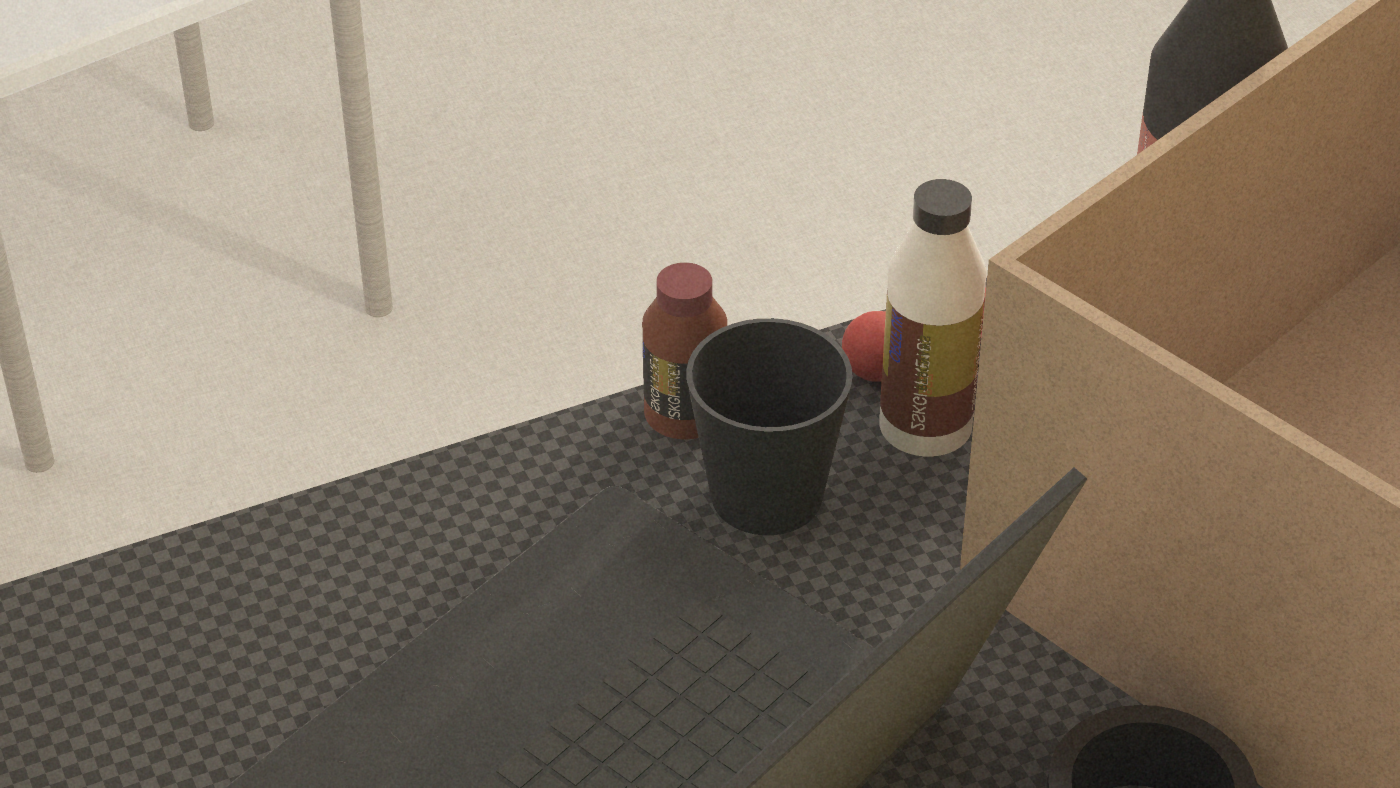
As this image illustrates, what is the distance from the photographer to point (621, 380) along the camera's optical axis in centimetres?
269.8

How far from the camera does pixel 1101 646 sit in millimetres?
1364

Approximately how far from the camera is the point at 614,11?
315.3 cm

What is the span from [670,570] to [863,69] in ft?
5.67

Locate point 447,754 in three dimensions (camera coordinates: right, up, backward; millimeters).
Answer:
(-123, -176, -1326)

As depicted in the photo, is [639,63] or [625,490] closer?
[625,490]

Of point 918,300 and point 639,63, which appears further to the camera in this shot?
point 639,63

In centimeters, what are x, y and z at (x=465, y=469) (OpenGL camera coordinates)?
(-12.8, -4.1, -148.6)

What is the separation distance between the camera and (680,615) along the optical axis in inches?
54.74

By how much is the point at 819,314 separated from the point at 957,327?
1.34 metres

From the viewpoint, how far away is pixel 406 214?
288.6 centimetres

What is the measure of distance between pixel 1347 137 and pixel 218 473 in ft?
4.60

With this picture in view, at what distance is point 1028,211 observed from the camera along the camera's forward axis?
2.89 metres

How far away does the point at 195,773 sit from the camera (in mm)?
1333

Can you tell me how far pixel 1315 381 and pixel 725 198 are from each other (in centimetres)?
142.4

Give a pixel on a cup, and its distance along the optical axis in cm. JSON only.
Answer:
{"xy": [768, 393], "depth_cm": 146.5}

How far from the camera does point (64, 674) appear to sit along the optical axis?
1.38 m

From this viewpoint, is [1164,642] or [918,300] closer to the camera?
[1164,642]
